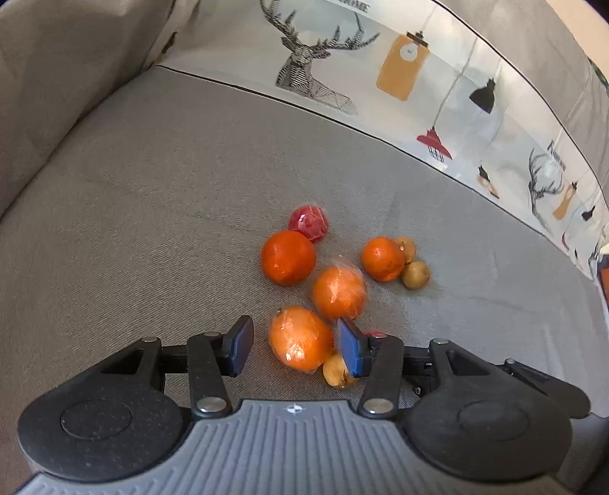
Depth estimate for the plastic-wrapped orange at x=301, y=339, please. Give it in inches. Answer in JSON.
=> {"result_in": 6.4}
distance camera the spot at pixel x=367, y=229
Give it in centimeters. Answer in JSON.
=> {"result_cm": 26.8}
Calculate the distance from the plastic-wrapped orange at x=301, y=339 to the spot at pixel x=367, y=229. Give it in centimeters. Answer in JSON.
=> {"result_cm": 14.4}
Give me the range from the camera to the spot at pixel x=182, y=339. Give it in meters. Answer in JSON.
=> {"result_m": 0.158}
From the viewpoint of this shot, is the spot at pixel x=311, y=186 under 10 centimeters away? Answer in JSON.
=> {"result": false}
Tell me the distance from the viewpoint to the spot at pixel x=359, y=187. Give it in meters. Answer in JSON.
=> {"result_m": 0.293}
